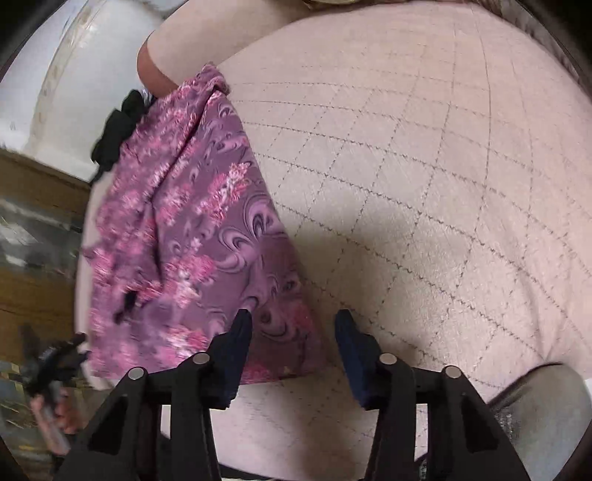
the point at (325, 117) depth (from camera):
7.2 inches
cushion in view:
true
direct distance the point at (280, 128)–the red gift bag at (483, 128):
red gift bag not found
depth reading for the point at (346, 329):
3.9 inches
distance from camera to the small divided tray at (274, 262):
not in frame
